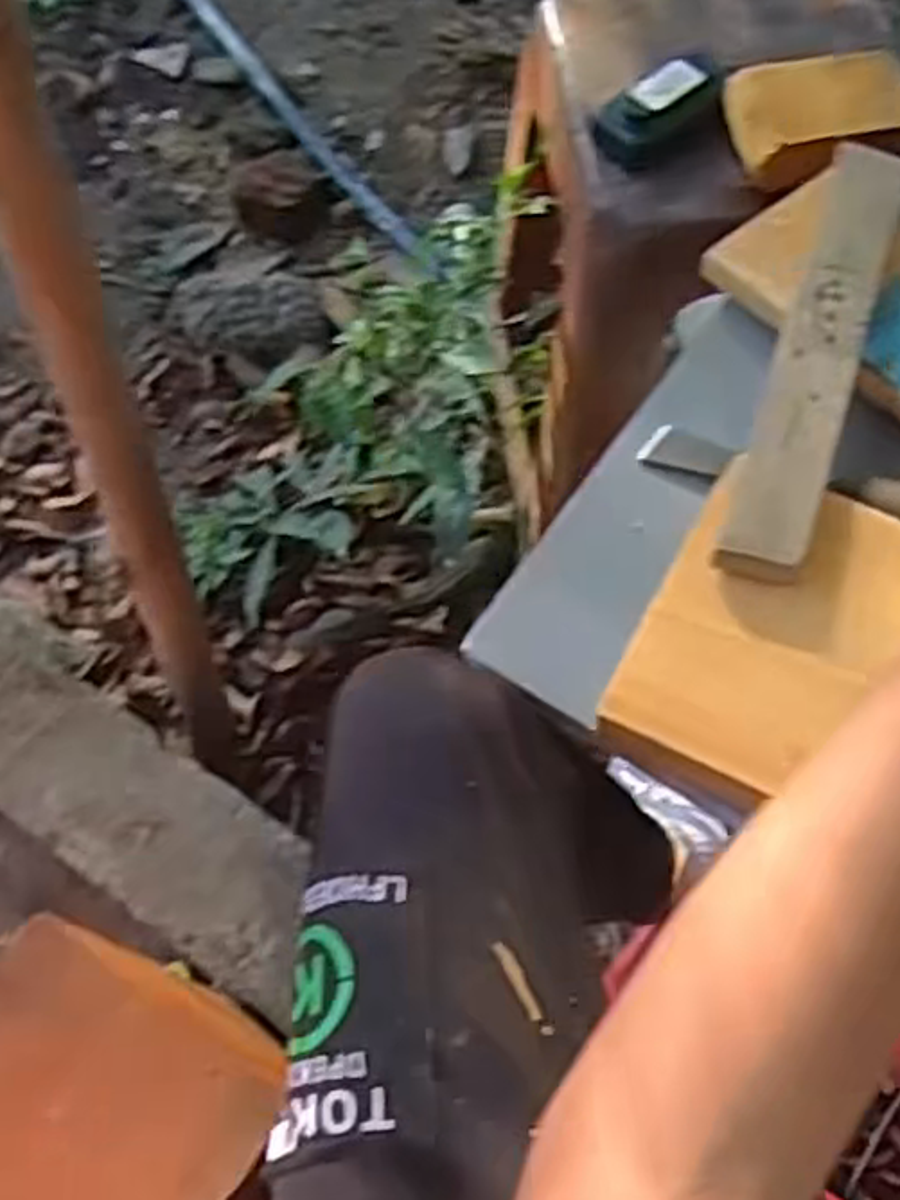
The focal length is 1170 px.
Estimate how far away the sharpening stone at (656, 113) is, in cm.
75.4
